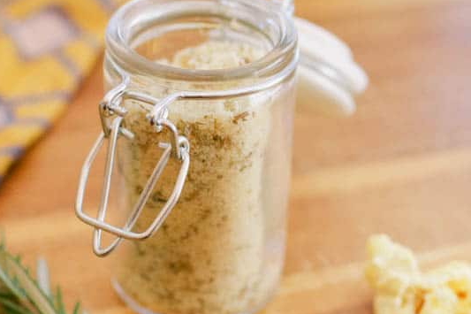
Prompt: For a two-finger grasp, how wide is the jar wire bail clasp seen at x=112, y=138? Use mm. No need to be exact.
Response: 25 mm

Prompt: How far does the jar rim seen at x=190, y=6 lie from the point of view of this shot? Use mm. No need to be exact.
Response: 370 mm

